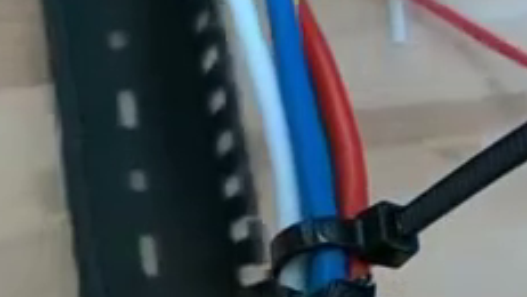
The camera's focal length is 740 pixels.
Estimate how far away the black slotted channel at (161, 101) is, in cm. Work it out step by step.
Real size ≈ 5.9 cm
Edge pixels: (57, 116), (235, 91)
Size in pixels = √((235 − 57)² + (116 − 91)²) = 180 px
Distance from the camera = focal length × real size / size in pixels = 740 × 5.9 / 180 = 24.3 cm
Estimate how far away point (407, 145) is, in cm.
26.3
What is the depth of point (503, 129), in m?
0.277
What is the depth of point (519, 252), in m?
0.266
